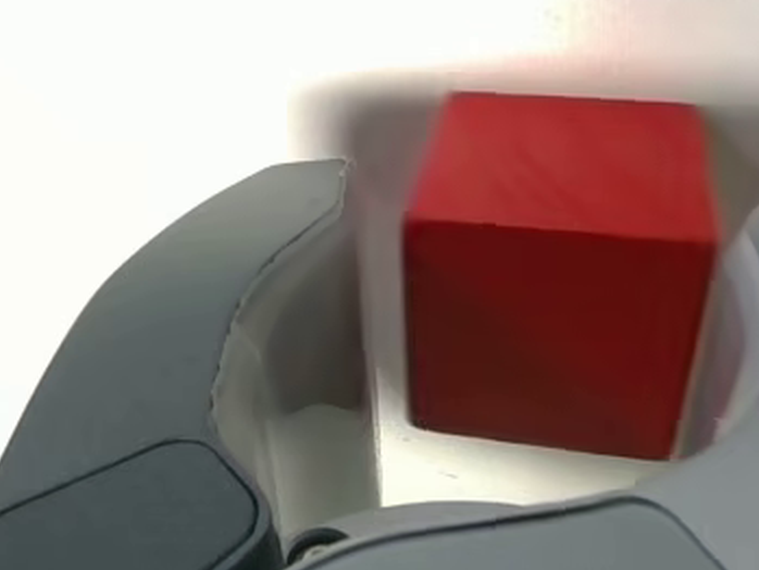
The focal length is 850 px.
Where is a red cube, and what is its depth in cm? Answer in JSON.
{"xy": [562, 292], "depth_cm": 10.9}
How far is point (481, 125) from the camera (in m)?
0.130
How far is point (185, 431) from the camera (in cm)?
7.6
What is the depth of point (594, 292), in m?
0.108
